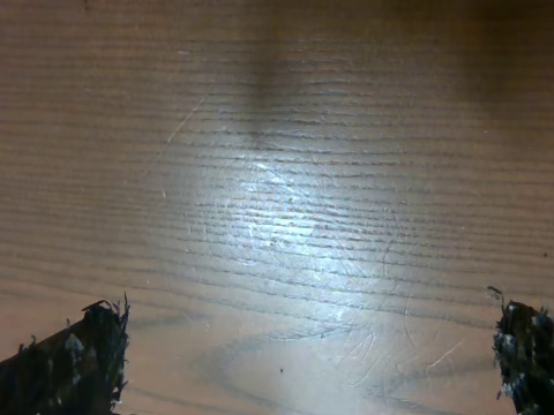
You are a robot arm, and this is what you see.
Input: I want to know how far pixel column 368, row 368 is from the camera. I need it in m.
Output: 0.196 m
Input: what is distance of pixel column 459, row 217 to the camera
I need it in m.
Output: 0.151 m
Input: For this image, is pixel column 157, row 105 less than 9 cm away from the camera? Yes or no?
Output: no
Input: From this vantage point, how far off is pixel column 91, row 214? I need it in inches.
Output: 7.2 in
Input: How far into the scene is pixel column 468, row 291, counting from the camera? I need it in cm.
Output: 16.5 cm
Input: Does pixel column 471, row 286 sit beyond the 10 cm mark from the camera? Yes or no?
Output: yes
